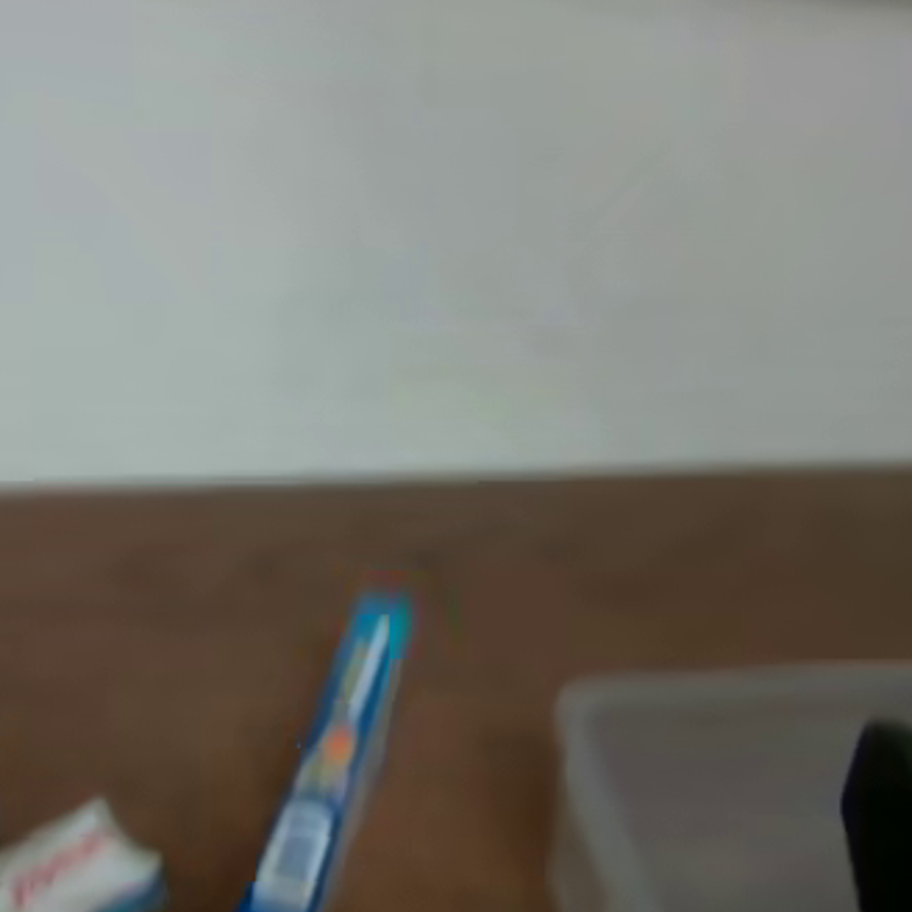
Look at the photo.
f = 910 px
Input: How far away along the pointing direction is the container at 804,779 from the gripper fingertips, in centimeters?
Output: Ignoring sideways offset, the container at 804,779 is ahead of the fingertips along the tool axis by 26.2 cm.
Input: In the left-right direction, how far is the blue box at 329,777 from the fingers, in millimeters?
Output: To be in line with the blue box at 329,777, the fingertips should slide 24 mm left.
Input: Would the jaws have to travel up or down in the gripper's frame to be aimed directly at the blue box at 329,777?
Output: In the tool frame, pointing straight at the blue box at 329,777 requires the gripper to move down.
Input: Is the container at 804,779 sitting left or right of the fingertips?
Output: To line up with the container at 804,779, the gripper must shift right.
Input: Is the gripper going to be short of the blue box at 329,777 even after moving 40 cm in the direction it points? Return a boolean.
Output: False
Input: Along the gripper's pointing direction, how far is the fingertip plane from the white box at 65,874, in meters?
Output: To be level with the white box at 65,874, the gripper must still advance 0.180 m.
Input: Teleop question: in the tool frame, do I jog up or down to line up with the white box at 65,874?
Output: To aim directly at the white box at 65,874, the end effector must shift, in its own frame, down.
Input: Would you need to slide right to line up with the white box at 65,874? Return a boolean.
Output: False
